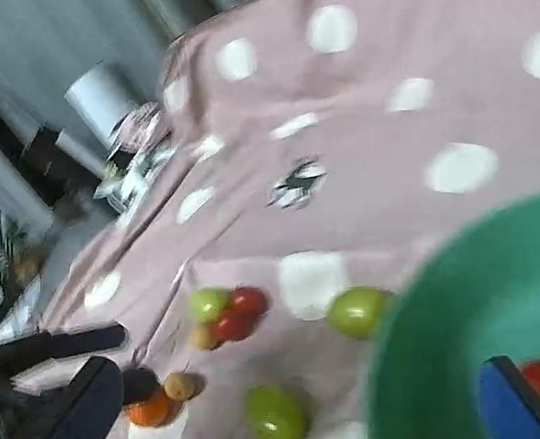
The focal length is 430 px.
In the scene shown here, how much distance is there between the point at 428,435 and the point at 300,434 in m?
0.090

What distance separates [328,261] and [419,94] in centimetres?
29.1

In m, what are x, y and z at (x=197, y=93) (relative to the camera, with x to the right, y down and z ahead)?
(-0.136, -0.235, 0.760)

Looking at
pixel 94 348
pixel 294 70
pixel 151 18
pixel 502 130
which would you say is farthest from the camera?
pixel 151 18

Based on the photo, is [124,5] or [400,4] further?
[124,5]

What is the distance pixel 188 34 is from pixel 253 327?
595 mm

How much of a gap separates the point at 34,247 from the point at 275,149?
2266 millimetres

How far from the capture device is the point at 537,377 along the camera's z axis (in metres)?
0.177

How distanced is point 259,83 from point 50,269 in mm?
1999

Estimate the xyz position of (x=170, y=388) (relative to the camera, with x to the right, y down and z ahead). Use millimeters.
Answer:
(-89, 146, 343)

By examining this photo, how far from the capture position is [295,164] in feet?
1.816

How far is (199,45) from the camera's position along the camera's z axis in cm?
73.2

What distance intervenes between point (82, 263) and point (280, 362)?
18.43 inches

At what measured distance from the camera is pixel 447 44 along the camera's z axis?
1.594 feet

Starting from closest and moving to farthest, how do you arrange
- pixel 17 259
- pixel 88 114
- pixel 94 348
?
pixel 94 348 < pixel 88 114 < pixel 17 259

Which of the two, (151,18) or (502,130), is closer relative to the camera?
(502,130)

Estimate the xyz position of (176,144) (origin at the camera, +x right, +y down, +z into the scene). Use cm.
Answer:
(-18.8, -15.0, 82.5)

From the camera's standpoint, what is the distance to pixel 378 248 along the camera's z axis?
316mm

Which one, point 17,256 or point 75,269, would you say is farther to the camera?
point 17,256

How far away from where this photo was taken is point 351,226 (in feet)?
1.310

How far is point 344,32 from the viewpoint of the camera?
1.878 ft

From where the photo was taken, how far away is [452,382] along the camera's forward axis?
0.702 feet

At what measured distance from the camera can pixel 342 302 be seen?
0.966 ft
